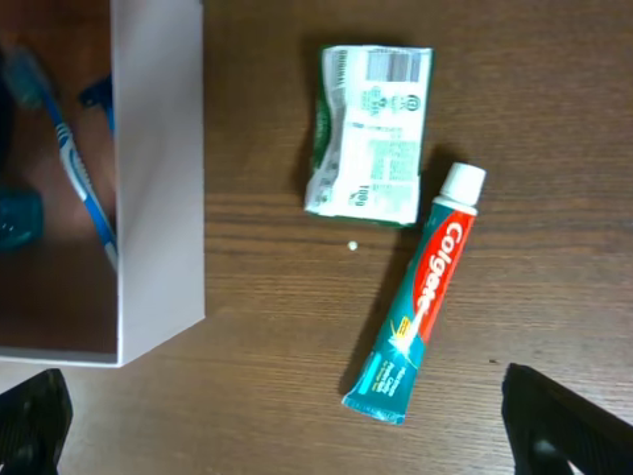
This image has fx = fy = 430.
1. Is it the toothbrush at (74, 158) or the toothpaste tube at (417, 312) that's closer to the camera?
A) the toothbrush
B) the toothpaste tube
B) the toothpaste tube
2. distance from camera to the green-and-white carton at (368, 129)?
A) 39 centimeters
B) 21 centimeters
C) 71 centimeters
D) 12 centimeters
B) 21 centimeters
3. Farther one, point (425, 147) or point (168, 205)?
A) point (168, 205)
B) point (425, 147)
B) point (425, 147)
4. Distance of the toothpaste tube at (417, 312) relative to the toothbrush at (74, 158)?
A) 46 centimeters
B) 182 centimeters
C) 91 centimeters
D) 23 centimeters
D) 23 centimeters
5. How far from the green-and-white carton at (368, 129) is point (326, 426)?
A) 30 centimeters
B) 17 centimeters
B) 17 centimeters
